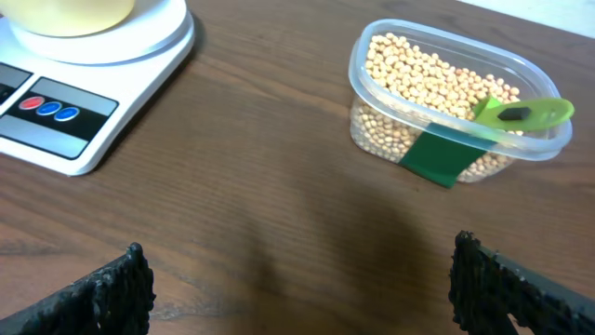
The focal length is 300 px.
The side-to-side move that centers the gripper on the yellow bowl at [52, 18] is 173 millimetres left.
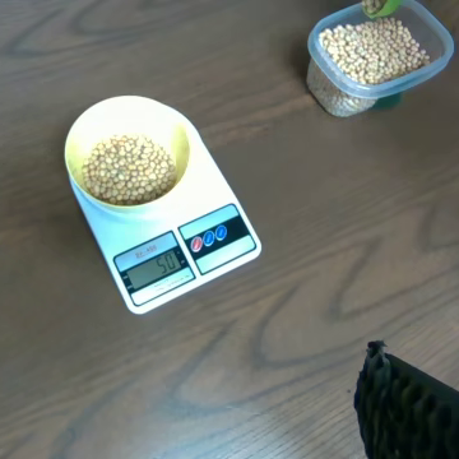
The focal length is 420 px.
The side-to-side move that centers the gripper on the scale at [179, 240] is 10 millimetres right.
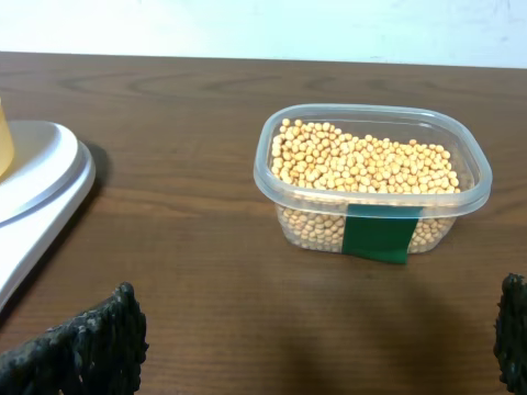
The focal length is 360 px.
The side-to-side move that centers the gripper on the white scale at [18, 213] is 211 millimetres left.
